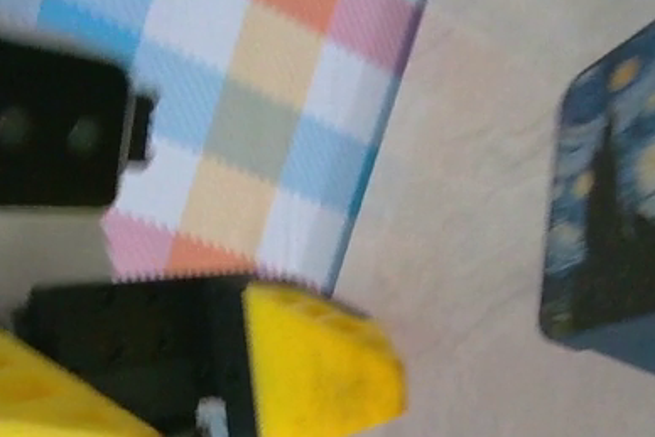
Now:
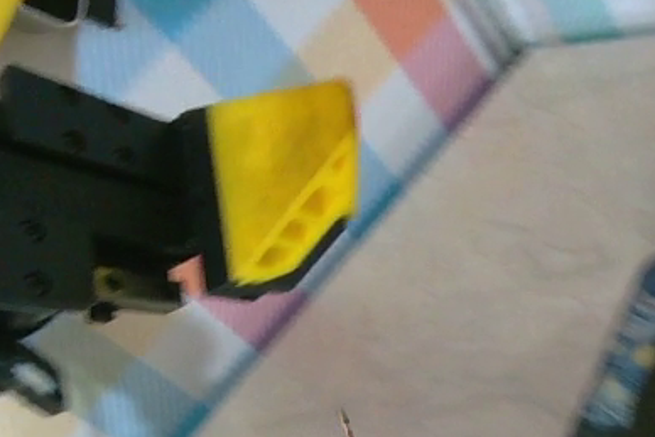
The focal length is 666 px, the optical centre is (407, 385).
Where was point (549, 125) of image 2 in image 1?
[477, 21]
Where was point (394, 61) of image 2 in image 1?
[321, 37]
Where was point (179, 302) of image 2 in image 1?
moved
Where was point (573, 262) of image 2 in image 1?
[534, 138]
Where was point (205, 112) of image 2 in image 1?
moved
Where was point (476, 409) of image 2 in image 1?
[492, 319]
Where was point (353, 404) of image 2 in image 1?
hidden
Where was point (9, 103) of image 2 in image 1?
moved
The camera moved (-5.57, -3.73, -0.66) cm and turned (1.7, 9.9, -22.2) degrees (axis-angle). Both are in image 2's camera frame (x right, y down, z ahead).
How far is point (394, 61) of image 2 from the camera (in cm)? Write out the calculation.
Match in image 1: (321, 37)
Lens distortion: small
Without the rotation = (321, 37) rotated by (-1.7, -9.9, 22.2) degrees = (343, 26)
Disparity in x = 343 − 394 = -51 px
Pixels from centre = 343 − 407 = -64 px
Depth = (focal length × move right − pixels from centre × move ahead) / disparity = (666 × (-5.57) − (-64) × (-0.66)) / (-51) = (-3709.62 − 42.24) / (-51) = -3751.86 / (-51) = 73.6 cm
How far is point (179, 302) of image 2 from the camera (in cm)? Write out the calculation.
Match in image 1: it moved, so can't triangulate
Depth by eye ≈ 21.8 cm
